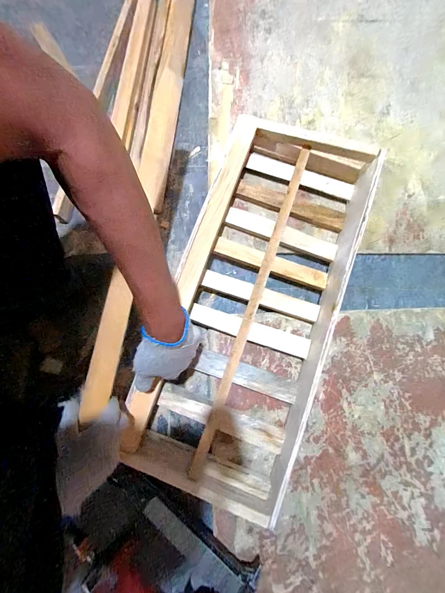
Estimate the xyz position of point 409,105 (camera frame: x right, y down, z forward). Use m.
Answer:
(0.457, -0.466, 0.607)

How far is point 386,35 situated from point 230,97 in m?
0.450

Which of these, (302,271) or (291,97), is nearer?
(302,271)

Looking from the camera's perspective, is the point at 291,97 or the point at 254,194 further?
the point at 291,97

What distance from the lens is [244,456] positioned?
463 mm

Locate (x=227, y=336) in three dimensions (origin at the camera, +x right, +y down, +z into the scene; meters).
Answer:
(0.011, 0.081, 0.509)

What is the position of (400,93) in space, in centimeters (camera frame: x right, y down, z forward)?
(44.0, -50.1, 61.4)

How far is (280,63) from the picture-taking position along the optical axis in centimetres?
62.0

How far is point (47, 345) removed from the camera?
1.587ft

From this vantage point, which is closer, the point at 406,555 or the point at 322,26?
the point at 406,555

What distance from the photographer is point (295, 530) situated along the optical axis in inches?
17.51

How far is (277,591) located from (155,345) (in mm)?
483

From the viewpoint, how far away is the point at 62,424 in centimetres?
35.3

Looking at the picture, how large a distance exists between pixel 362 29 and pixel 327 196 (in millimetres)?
494

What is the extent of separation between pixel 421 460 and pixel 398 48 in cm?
95.6

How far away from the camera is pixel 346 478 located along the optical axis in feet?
1.528

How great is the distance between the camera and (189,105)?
629 millimetres

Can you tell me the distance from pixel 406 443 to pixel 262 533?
0.317 metres

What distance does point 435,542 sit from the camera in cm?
45.5

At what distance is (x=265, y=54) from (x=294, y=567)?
1099 mm

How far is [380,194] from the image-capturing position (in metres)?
0.566
